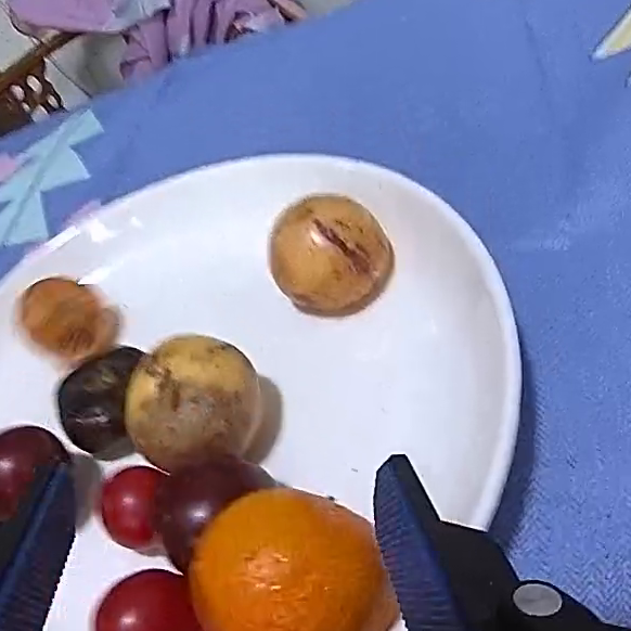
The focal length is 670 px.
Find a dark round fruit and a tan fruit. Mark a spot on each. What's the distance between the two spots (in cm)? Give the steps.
Dark round fruit: pixel (100, 398), depth ≈ 24.1 cm
Tan fruit: pixel (331, 253), depth ≈ 22.9 cm
Gap in the image plane ≈ 9.8 cm
Depth gap = 24.1 − 22.9 = 1.2 cm
Straight-line distance = √(gap in the image plane² + depth gap²) = √(9.8² + 1.2²) = 9.9 cm
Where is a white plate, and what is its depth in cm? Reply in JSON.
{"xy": [450, 322], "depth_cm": 20.9}
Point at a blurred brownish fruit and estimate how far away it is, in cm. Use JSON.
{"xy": [65, 316], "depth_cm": 27.9}
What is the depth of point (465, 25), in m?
0.36
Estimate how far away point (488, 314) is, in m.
0.19
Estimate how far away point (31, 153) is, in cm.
49.8
